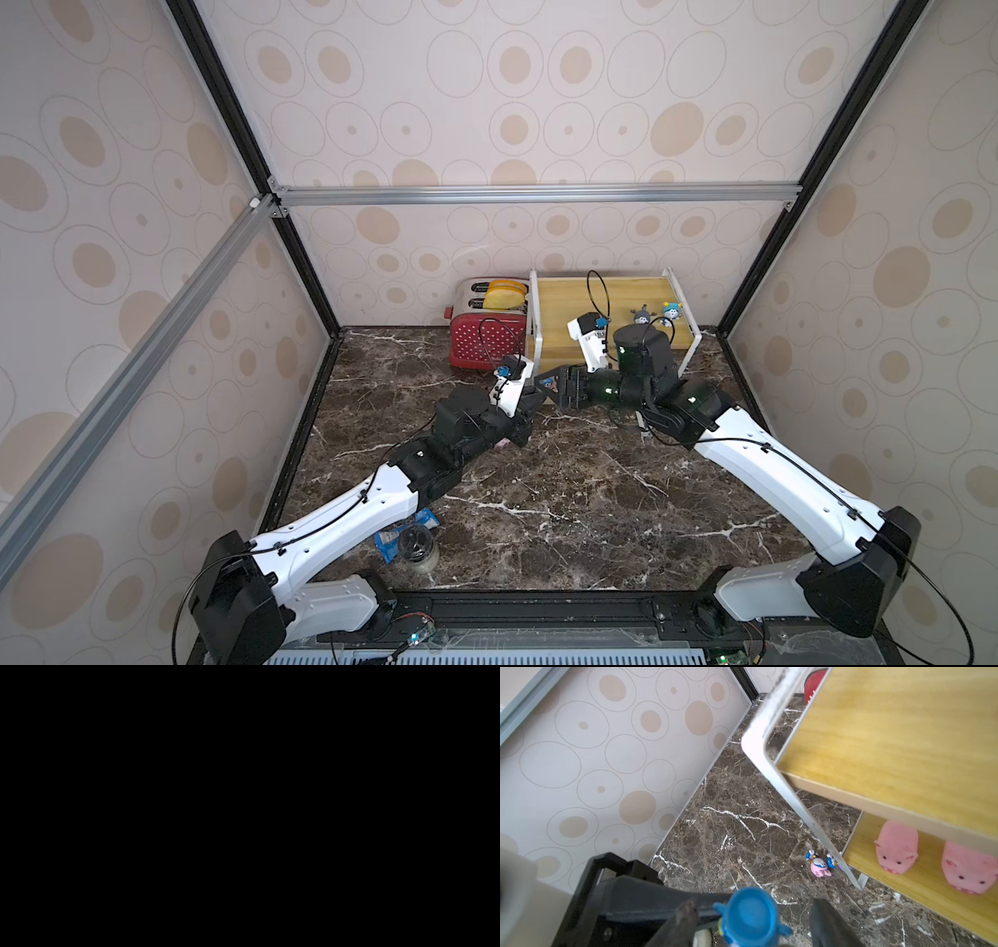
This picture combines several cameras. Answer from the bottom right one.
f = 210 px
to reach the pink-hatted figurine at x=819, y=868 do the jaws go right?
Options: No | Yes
Yes

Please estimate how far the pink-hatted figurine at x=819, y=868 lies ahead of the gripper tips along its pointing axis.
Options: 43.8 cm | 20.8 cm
20.8 cm

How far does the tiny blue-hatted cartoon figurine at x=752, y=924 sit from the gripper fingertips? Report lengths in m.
0.005 m.

